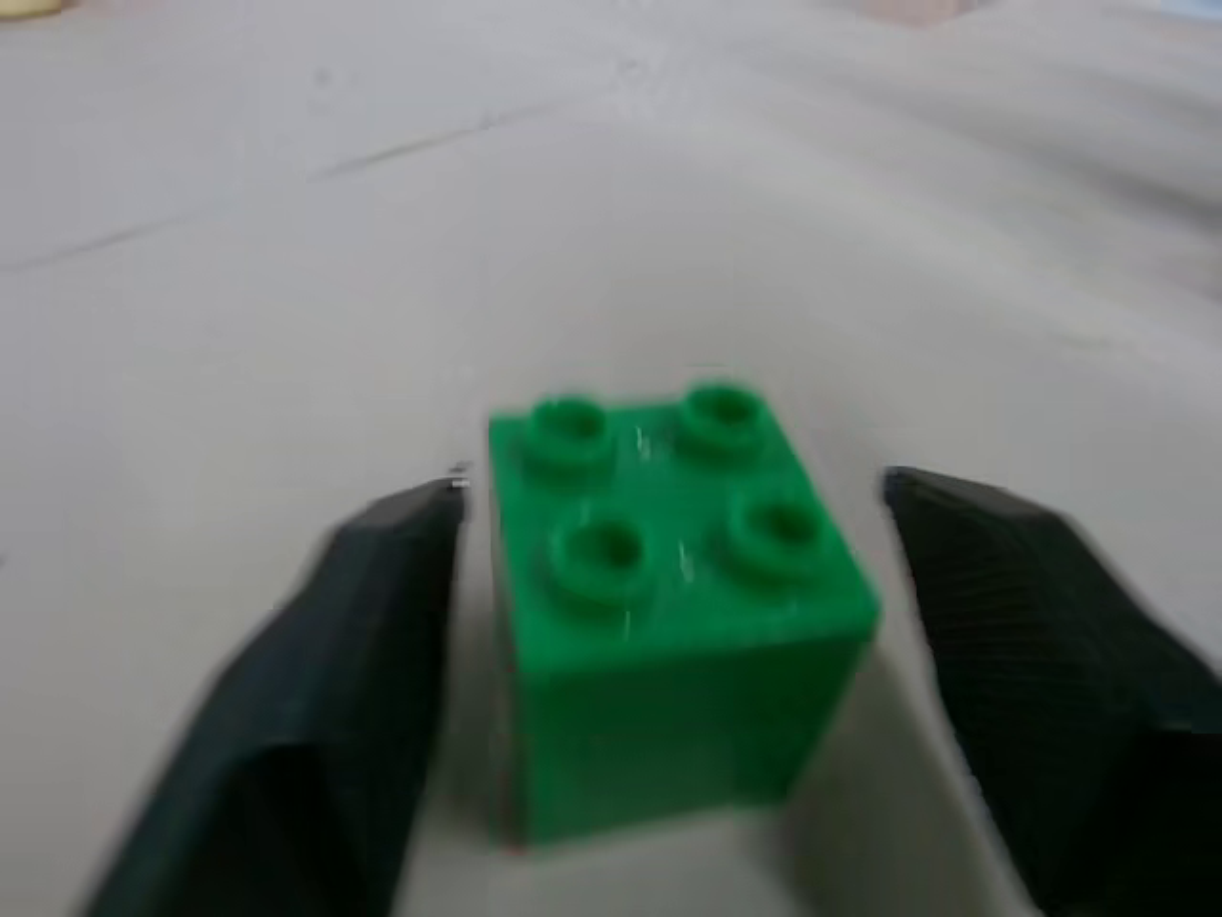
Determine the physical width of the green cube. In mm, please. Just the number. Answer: 34
